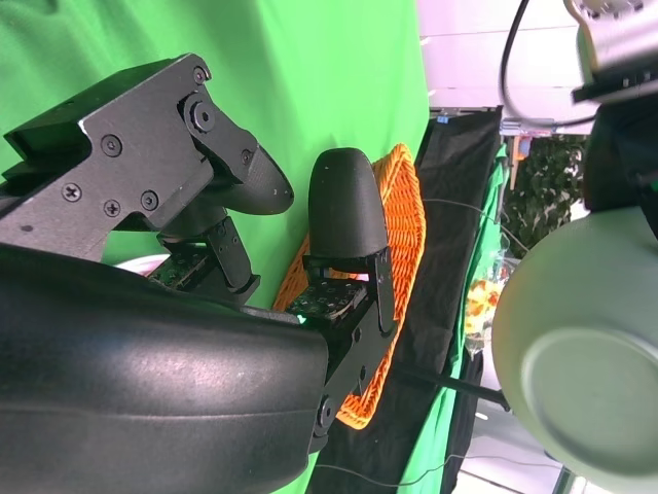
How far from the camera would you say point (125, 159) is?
0.090m

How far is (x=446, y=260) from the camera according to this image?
102.7 centimetres

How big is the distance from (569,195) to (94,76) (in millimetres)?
4467

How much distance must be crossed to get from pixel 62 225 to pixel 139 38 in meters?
0.205

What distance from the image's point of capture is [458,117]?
1214 mm

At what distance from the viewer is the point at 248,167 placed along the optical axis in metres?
0.129

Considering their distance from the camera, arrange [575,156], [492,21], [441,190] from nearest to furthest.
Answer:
[441,190] < [492,21] < [575,156]

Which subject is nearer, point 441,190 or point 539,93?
point 441,190

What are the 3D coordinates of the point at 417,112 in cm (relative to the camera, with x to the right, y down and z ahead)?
(15.4, -24.4, 72.8)

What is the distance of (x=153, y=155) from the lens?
0.097 meters

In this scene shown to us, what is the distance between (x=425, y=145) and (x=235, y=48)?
971 millimetres

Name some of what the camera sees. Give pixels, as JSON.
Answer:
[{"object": "bowl", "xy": [586, 369]}, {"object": "basket", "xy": [396, 257]}]

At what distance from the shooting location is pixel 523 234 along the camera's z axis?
3.933 meters

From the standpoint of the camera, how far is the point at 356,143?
0.523 m

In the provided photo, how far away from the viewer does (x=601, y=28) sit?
0.827ft

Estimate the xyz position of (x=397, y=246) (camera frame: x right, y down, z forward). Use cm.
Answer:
(9.0, 0.0, 56.6)

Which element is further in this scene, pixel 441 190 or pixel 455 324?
pixel 441 190

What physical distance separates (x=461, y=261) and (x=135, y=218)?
0.989 metres
